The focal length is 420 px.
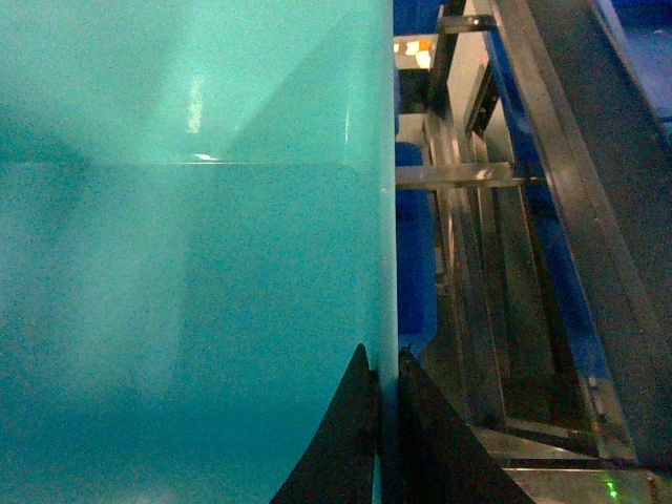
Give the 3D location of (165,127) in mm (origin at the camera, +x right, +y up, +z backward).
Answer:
(-90, 66, -210)

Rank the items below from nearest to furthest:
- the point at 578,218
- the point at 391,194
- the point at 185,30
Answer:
the point at 391,194, the point at 185,30, the point at 578,218

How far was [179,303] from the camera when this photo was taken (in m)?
0.201

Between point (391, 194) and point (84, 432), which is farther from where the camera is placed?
point (84, 432)

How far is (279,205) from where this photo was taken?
218mm

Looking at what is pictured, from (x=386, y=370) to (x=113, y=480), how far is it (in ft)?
0.500

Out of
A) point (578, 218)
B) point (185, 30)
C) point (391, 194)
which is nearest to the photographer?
point (391, 194)

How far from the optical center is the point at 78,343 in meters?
0.196

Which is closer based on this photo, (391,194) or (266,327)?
(391,194)

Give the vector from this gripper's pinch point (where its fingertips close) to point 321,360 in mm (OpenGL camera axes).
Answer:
(-20, -22, -88)

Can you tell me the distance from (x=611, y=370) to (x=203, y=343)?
0.219m

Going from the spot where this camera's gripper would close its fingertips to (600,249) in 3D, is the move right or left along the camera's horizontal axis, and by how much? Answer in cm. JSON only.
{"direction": "right", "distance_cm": 15.1}

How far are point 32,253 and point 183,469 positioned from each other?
0.134m

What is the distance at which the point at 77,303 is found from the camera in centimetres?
20.3

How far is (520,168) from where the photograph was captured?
365 mm

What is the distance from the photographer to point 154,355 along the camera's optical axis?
7.59 inches

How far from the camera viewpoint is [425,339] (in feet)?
1.708

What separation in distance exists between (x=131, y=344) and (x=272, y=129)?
0.122m

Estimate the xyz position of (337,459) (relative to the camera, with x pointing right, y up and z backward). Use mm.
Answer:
(-1, -32, -67)

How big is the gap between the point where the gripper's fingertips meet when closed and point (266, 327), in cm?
10.5

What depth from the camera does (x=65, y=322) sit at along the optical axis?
19.9 centimetres

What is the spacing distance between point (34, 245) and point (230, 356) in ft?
0.397

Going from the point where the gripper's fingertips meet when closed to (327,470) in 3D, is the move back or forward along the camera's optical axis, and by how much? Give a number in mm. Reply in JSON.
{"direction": "back", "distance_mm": 37}

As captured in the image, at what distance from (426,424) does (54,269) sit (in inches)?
8.30

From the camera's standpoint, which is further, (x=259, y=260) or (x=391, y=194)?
(x=259, y=260)

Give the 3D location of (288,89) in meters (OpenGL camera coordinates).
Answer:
(-0.025, 0.075, -0.185)

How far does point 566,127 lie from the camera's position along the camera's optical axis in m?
0.319
